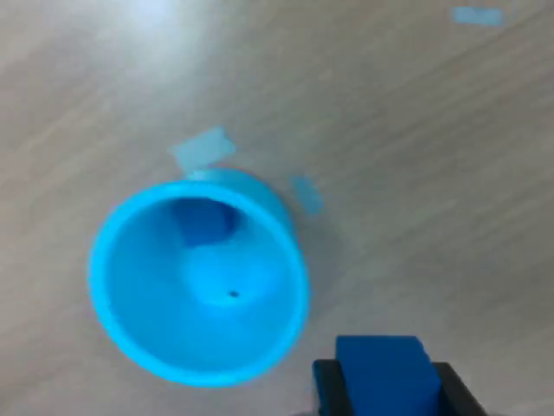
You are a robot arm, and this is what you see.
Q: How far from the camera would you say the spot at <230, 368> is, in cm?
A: About 25.6 cm from the camera.
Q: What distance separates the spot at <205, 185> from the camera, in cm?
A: The depth is 22.6 cm.
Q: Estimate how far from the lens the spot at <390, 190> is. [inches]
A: It's about 11.7 in away.
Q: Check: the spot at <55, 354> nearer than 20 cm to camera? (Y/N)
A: N
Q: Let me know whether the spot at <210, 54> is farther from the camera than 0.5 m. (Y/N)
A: N
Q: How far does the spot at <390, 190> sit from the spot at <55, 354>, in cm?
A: It's about 23.4 cm.
